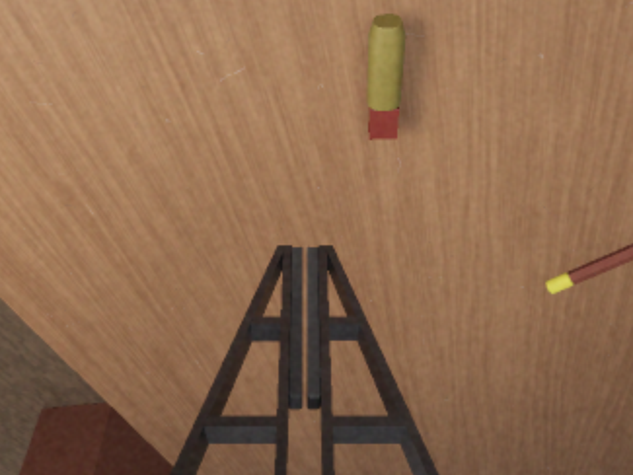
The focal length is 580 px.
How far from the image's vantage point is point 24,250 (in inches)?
13.43

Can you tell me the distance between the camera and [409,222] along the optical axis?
323 millimetres

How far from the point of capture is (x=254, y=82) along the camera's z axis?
0.832ft

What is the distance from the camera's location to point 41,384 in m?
2.19

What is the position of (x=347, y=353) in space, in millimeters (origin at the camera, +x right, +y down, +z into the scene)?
(23, 84, 430)

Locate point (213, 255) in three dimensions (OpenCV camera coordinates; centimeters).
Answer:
(-6.1, 1.1, 34.5)

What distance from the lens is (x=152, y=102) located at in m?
0.26

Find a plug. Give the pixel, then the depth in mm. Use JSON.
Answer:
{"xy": [384, 74], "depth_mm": 234}

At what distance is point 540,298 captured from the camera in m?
0.38

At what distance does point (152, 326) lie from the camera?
15.86 inches

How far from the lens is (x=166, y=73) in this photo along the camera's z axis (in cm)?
25.0
